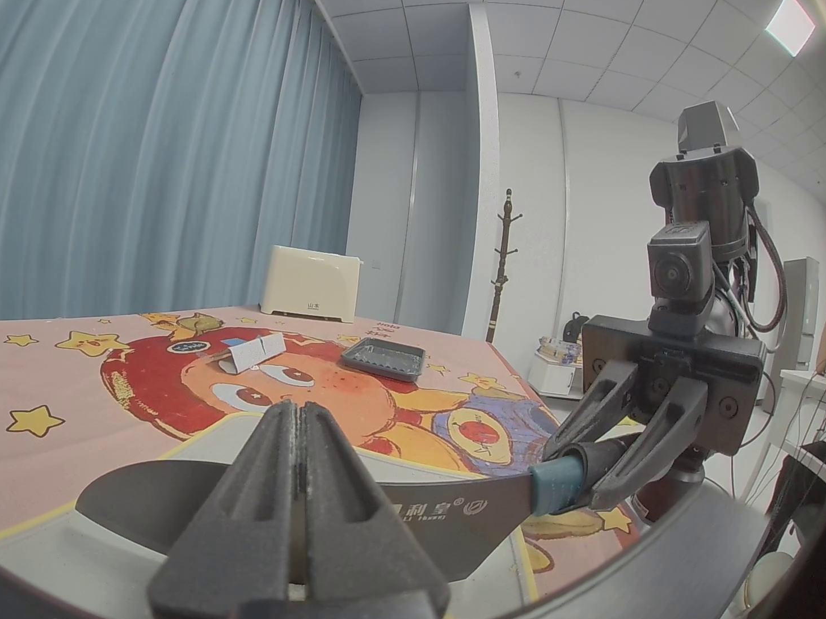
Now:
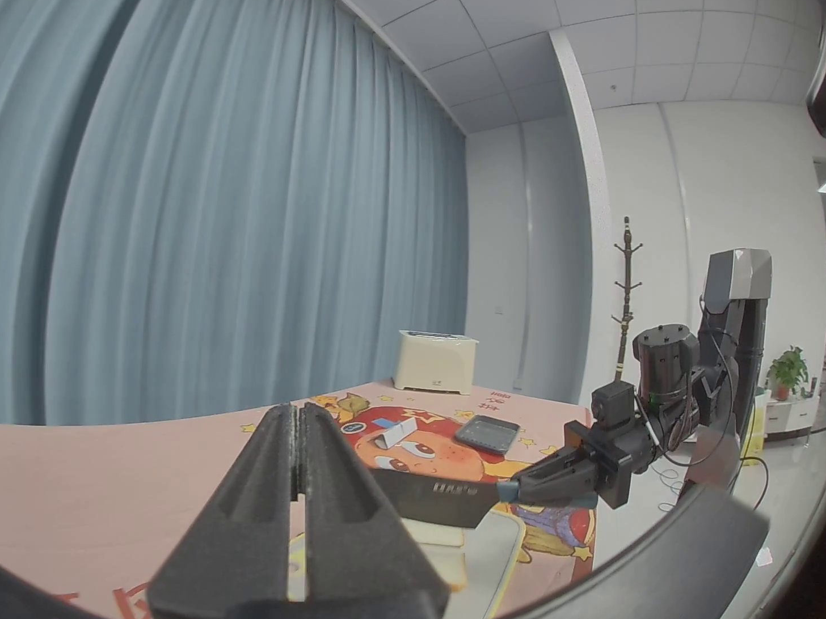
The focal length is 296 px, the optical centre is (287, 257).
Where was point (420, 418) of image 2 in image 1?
[291, 339]
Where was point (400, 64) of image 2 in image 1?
[310, 4]
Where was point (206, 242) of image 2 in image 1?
[43, 131]
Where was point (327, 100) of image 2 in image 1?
[221, 8]
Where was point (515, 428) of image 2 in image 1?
[419, 354]
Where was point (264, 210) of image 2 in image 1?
[123, 106]
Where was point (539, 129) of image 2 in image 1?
[436, 101]
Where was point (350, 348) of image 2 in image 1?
[219, 287]
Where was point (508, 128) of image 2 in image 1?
[405, 96]
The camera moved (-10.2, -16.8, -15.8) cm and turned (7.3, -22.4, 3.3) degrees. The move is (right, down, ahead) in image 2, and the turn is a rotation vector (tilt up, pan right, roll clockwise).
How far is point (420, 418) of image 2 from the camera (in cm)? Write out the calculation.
Same point in image 1: (291, 339)
Lens distortion: too large to triangulate
Depth ≈ 56.9 cm
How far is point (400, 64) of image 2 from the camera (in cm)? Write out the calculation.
Same point in image 1: (310, 4)
Lens distortion: too large to triangulate
Depth ≈ 196.2 cm
